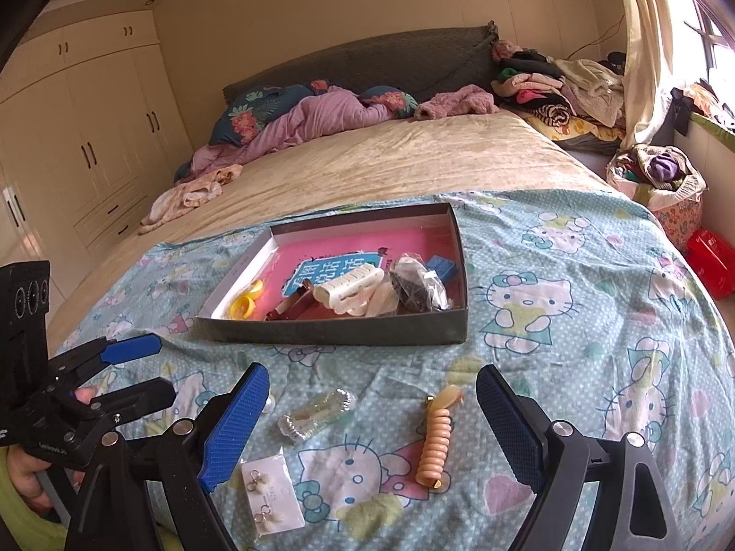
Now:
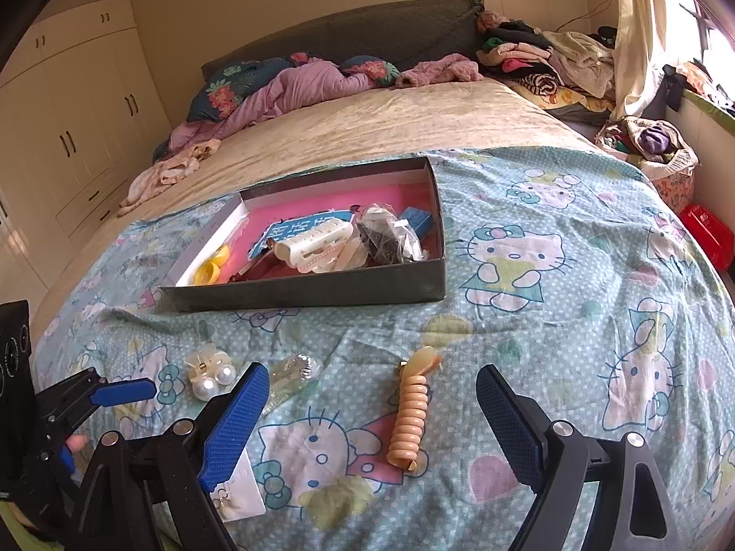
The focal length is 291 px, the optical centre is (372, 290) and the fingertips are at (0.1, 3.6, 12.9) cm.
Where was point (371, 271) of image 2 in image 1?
[403, 317]
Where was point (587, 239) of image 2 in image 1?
[594, 283]
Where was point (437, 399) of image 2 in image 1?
[459, 428]
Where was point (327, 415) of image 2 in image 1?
[362, 442]
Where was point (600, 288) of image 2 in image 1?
[603, 330]
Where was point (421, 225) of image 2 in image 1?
[446, 274]
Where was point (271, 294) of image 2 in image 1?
[309, 333]
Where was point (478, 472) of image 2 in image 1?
[492, 489]
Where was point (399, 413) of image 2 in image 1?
[426, 440]
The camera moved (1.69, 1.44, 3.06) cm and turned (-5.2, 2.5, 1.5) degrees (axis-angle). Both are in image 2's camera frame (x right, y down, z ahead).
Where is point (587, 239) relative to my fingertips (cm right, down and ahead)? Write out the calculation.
Same point in image 1: (594, 283)
Lens distortion: too large to triangulate
Depth ≈ 23.3 cm
Right of the camera ≈ 22.0 cm
Down from the camera ≈ -5.2 cm
From the fingertips = (right, down, depth) - fingertips = (22.0, -5.2, 23.3) - (0.1, 3.6, 12.9) = (21.9, -8.8, 10.4) cm
Between the fingers? no
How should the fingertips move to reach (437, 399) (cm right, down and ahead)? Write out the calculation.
Same point in image 1: (459, 428)
Lens distortion: too large to triangulate
Depth ≈ 17.3 cm
Right of the camera ≈ 4.2 cm
Down from the camera ≈ 6.9 cm
From the fingertips = (right, down, depth) - fingertips = (4.2, 6.9, 17.3) - (0.1, 3.6, 12.9) = (4.1, 3.3, 4.4) cm
Between the fingers? no
